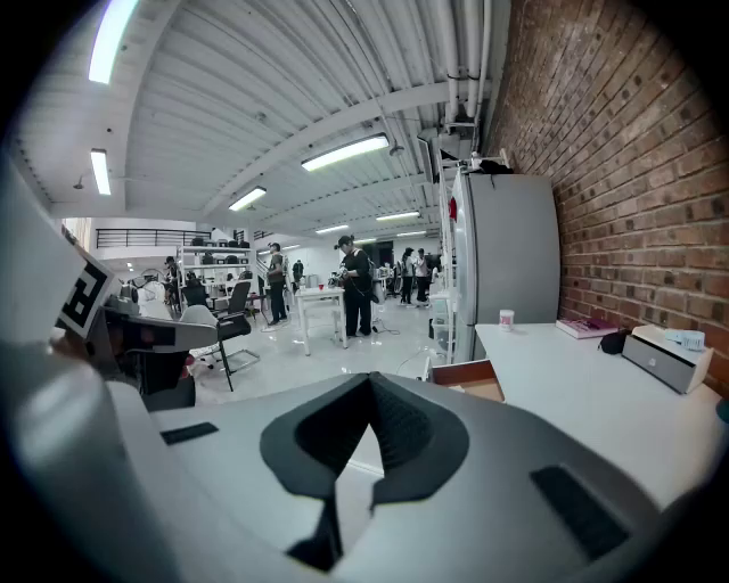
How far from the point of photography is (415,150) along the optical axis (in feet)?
7.54

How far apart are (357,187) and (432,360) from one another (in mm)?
3621

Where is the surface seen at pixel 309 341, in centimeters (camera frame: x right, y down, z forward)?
(-89.8, 77.5, 248.4)

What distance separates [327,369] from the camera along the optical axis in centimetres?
173.2

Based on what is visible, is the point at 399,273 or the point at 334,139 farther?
the point at 399,273

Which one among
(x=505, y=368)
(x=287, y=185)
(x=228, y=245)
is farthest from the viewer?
(x=228, y=245)

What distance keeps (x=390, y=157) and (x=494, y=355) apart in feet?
10.48

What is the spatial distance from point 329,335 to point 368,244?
2785mm

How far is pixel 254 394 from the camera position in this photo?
1251 mm

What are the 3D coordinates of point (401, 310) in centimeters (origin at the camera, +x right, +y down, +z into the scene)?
(76.8, 47.3, 395.2)

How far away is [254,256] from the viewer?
424.4 centimetres

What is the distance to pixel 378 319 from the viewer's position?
3.36m

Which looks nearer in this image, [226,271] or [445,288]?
[445,288]

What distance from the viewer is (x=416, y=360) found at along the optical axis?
1.80 m

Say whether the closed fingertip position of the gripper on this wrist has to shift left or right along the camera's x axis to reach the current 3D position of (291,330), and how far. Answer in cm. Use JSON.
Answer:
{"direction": "left", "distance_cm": 141.4}

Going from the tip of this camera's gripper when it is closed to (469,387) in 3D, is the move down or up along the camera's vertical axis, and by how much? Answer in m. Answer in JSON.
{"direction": "down", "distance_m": 0.372}

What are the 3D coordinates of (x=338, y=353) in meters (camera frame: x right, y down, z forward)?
(-0.372, 0.800, 2.080)

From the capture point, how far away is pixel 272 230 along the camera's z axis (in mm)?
4206

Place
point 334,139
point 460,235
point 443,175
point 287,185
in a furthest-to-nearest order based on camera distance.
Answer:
1. point 287,185
2. point 334,139
3. point 443,175
4. point 460,235

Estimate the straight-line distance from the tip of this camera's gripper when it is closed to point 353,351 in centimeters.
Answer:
215.6

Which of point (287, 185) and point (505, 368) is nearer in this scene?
point (505, 368)

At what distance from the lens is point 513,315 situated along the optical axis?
544 mm

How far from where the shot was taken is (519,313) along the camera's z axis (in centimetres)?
73.4

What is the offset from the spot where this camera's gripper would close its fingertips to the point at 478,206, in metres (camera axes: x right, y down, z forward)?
(0.576, -0.483, 0.645)

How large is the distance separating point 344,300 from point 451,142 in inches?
101.58

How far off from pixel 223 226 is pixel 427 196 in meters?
5.26

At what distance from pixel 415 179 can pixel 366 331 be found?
120.56 inches
